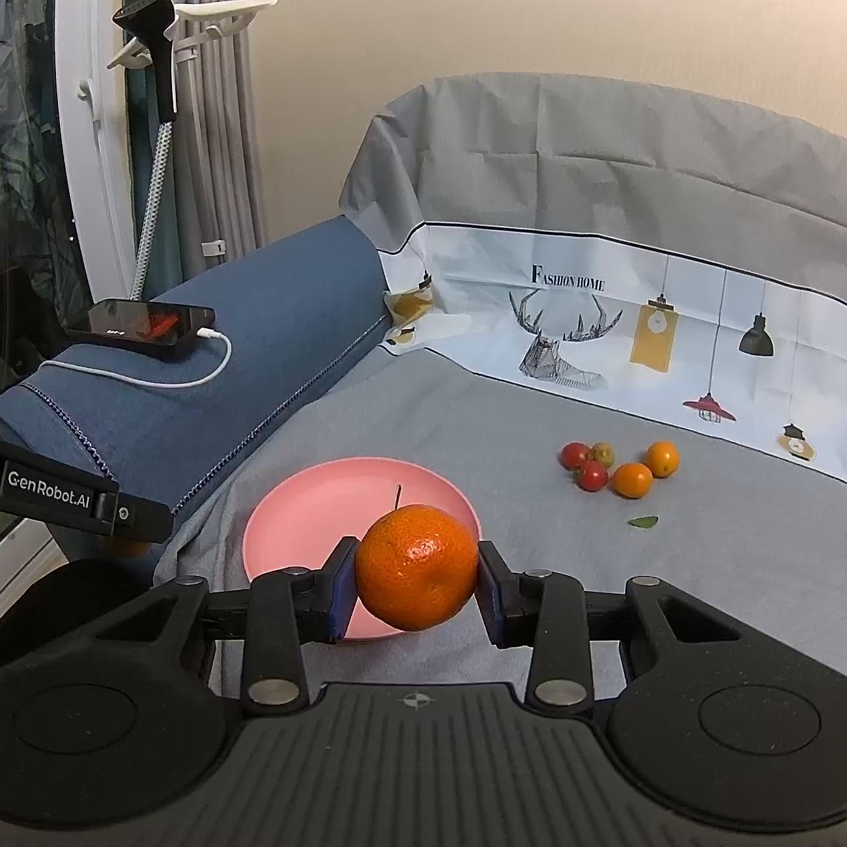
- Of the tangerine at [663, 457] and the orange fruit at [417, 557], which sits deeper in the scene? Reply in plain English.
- the tangerine
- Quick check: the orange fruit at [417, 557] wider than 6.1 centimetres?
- nope
